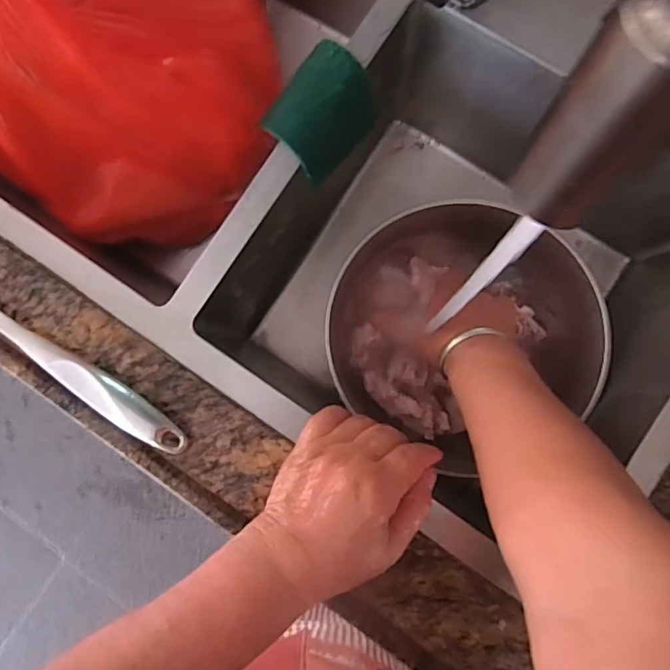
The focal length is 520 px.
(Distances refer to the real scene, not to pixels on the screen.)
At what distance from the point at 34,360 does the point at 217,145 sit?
283mm

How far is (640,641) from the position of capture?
0.783 feet

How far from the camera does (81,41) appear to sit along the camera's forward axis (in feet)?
1.347

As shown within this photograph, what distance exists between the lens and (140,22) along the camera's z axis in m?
0.455

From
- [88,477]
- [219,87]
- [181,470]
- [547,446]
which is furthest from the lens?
[88,477]

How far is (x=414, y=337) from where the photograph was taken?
0.511 meters

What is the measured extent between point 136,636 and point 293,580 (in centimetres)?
9.8

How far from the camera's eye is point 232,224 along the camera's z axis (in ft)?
1.343

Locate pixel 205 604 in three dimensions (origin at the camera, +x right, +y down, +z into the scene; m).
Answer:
(-0.079, 0.161, 0.318)

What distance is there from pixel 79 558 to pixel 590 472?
4.022ft

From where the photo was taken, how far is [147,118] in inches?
18.89

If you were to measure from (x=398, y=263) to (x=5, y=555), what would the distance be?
1.301m

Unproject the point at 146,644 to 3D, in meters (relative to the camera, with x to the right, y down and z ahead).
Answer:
(-0.112, 0.180, 0.308)

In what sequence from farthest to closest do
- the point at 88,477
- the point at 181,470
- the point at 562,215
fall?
the point at 88,477, the point at 181,470, the point at 562,215

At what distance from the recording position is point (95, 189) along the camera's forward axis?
0.511 meters

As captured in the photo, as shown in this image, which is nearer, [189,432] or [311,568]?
[311,568]

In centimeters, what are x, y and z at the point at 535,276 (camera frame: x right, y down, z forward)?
(20.8, -6.4, 55.9)

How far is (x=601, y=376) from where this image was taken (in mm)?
485

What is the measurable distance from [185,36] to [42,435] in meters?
1.123

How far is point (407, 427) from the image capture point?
54.8 centimetres

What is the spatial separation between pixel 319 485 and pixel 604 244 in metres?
0.440

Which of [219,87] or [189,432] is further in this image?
[219,87]

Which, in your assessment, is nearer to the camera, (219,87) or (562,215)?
(562,215)
